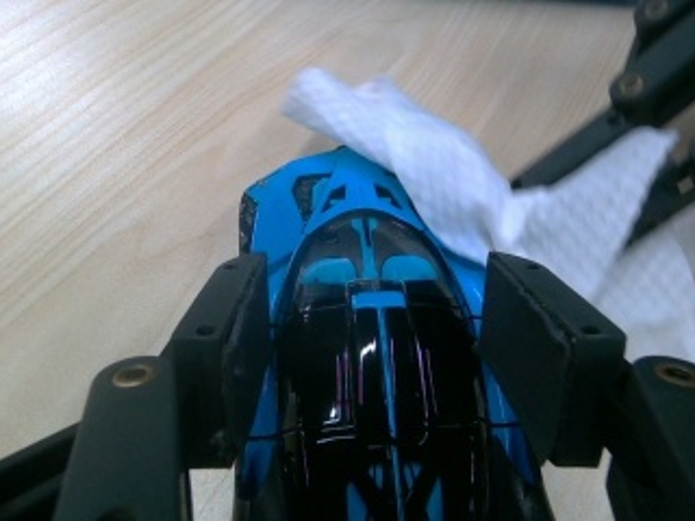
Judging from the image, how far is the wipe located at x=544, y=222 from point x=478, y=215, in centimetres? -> ~1.6 centimetres
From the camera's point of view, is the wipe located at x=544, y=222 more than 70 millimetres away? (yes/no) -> yes
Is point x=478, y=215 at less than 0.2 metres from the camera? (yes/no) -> yes
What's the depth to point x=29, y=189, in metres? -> Looks like 0.152 metres.
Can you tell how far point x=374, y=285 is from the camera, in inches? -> Estimated at 4.3 inches.
